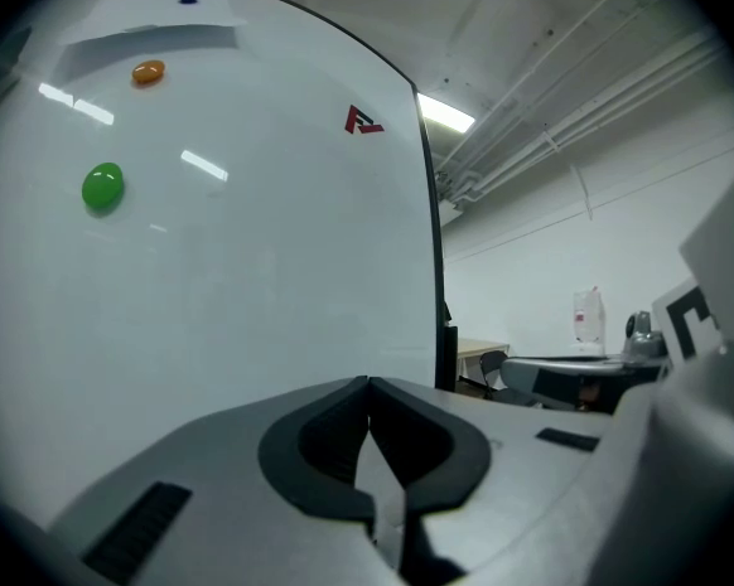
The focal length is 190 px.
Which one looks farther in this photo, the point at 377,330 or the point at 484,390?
the point at 484,390

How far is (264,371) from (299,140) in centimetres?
19.4

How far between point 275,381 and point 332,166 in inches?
7.53

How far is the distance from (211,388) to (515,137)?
3391 millimetres

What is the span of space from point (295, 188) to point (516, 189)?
3259 mm

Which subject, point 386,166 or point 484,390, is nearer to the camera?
point 386,166

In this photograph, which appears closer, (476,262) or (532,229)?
(532,229)

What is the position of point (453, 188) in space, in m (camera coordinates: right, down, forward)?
(1.379, -1.660, 2.626)

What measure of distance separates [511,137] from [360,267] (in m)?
3.260

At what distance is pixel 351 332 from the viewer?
0.166 metres

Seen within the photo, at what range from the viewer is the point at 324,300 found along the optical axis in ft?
0.496

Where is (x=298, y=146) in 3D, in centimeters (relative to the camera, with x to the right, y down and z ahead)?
(-6.1, -13.0, 13.7)

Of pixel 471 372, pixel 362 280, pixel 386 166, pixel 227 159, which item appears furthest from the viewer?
pixel 471 372

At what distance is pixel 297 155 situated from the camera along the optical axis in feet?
0.449

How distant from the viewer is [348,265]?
0.552 feet

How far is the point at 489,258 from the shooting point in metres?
2.639

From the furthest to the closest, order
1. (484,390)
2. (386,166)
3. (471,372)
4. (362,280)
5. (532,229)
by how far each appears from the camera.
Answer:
(471,372) → (484,390) → (532,229) → (386,166) → (362,280)

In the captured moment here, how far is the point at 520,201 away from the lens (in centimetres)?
205.7

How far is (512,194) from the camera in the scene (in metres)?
2.166

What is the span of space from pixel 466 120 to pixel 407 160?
6.127 feet

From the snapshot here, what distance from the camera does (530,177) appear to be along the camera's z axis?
6.041ft

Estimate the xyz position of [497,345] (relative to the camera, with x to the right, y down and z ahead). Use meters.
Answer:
(1.697, 0.706, 2.163)

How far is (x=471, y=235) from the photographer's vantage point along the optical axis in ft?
9.988
